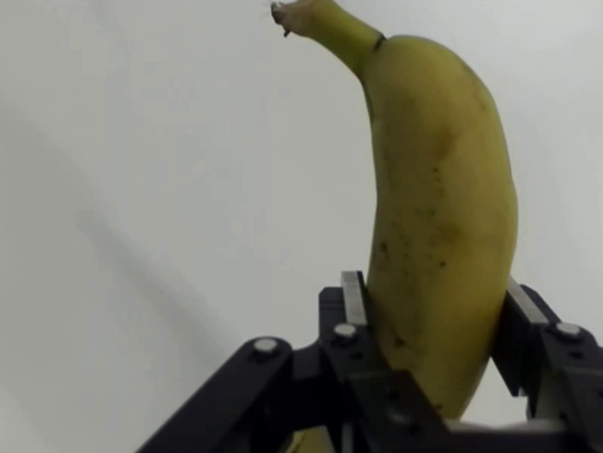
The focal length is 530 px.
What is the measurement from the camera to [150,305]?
0.936ft

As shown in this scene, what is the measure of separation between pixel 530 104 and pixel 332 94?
0.115 meters

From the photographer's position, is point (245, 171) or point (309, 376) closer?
point (309, 376)

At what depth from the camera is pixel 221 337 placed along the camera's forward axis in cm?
28.8

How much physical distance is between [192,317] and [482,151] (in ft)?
0.659

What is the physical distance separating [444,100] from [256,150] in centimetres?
17.1

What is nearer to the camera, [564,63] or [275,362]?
[275,362]

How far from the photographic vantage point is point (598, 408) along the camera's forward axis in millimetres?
88

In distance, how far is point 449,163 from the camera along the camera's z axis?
129 millimetres

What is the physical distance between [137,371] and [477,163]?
225 mm

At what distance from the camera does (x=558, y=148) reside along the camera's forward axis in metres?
0.301

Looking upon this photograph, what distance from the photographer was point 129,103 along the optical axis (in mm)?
284

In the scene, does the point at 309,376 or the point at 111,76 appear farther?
the point at 111,76

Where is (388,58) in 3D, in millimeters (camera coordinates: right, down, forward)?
(23, -44, 138)

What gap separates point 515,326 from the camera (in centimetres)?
13.5

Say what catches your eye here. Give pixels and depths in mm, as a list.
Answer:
- banana [444,194]: 130 mm
- stem [341,31]: 146 mm

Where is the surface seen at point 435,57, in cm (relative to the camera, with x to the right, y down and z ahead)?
(3.4, -4.3, 13.4)

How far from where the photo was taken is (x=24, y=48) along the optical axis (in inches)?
11.03
